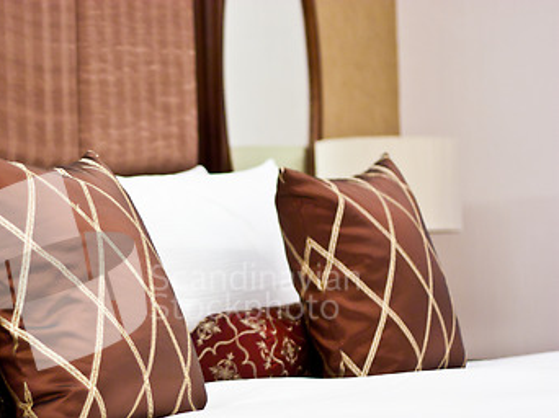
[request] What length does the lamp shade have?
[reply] 0.36 metres, roughly.
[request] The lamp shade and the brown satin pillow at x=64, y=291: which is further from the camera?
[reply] I think the lamp shade.
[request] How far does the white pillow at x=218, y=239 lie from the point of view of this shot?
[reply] It's 2.52 metres away.
